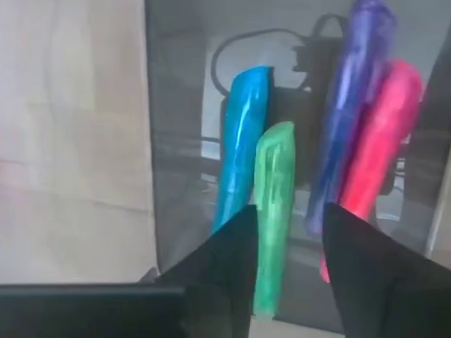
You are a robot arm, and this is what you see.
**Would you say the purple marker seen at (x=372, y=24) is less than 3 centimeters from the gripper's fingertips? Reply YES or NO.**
NO

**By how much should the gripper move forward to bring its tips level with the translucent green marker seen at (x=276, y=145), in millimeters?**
That'd be 12 millimeters.

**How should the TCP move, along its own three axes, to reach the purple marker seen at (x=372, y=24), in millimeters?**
The gripper should go 26 millimeters to the right, 62 millimeters up and 16 millimeters forward.

